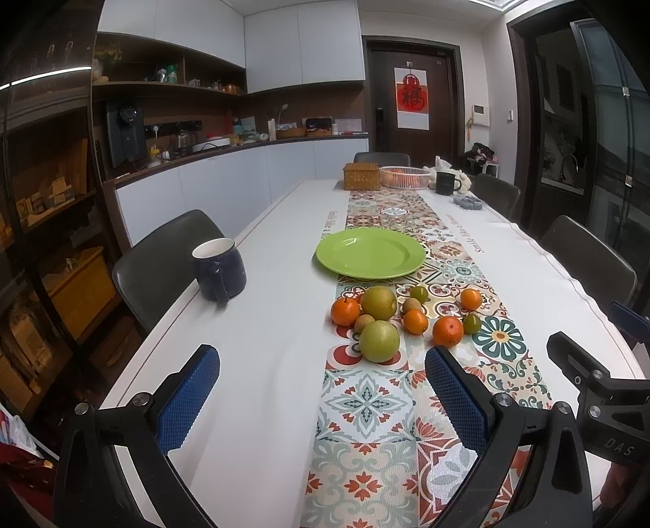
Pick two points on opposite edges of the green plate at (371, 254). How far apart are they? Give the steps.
Actual size ~ 22.0 cm
Opposite edges: (315, 253), (424, 253)
Apparent size = 424 - 315 = 109 px
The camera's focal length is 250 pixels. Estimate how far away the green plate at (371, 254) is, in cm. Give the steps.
Depth = focal length * actual size / apparent size = 250 * 22.0 / 109 = 50.5 cm
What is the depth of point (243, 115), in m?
2.050
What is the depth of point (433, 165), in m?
2.249
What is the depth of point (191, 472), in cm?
16.5
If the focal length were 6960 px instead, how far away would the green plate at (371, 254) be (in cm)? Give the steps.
Depth = focal length * actual size / apparent size = 6960 * 22.0 / 109 = 1404.8 cm
